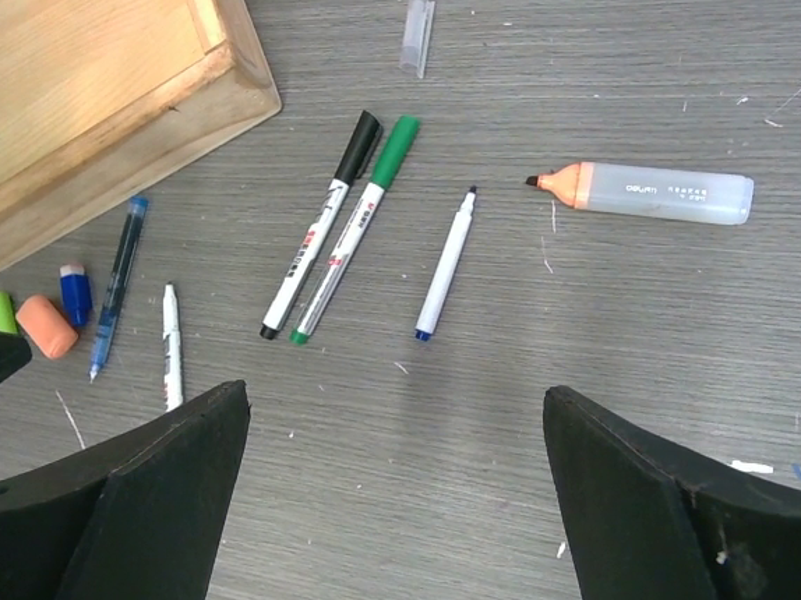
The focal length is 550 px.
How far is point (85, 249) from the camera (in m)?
0.365
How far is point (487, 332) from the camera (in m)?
0.292
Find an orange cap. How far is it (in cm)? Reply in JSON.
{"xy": [50, 331], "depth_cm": 34.7}
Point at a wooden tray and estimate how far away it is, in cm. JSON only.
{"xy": [99, 90], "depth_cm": 36.3}
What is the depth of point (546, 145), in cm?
28.9
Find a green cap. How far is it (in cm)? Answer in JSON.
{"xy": [401, 138], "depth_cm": 30.1}
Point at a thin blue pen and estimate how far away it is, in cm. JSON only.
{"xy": [124, 257], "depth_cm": 34.9}
